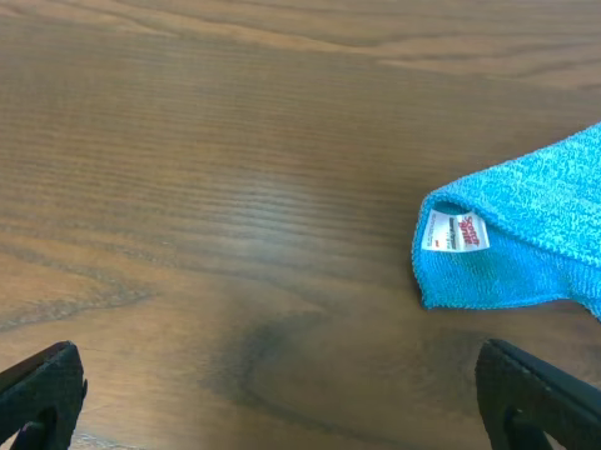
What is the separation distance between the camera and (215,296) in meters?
0.188

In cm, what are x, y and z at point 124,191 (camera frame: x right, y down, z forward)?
(-9.2, -1.7, 20.8)

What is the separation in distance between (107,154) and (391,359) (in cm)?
18.1

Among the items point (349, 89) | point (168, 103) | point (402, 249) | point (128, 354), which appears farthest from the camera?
point (349, 89)

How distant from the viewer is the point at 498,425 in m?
0.089

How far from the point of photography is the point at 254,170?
8.86 inches

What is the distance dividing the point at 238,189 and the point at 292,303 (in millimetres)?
68

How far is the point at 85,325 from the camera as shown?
0.174 meters

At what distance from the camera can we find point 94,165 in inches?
8.37

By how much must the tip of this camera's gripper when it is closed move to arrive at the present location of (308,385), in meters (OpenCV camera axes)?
(0.010, 0.035, 0.081)

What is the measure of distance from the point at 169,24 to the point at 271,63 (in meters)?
0.078

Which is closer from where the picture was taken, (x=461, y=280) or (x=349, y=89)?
(x=461, y=280)

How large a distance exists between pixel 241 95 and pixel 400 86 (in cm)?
10.5

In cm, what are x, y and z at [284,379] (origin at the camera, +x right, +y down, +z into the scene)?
(-0.7, 6.7, 17.6)

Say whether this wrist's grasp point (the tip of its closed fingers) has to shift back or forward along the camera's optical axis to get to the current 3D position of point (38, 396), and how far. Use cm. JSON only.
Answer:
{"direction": "back", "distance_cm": 2.0}

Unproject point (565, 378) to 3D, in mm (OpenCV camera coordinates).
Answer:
(48, 28, 76)

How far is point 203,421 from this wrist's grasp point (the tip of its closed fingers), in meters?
0.089

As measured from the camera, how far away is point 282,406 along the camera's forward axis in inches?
6.71

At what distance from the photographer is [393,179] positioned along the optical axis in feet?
0.770

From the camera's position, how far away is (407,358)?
187 millimetres

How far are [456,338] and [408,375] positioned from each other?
31mm

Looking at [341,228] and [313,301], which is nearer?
[313,301]

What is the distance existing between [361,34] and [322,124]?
93mm

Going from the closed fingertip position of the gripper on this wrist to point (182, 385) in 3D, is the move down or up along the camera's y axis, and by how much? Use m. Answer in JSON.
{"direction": "down", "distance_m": 0.034}

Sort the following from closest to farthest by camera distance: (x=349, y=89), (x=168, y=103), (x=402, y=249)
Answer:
(x=402, y=249)
(x=168, y=103)
(x=349, y=89)

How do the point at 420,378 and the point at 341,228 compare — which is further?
the point at 341,228

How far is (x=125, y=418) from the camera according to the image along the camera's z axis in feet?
0.524
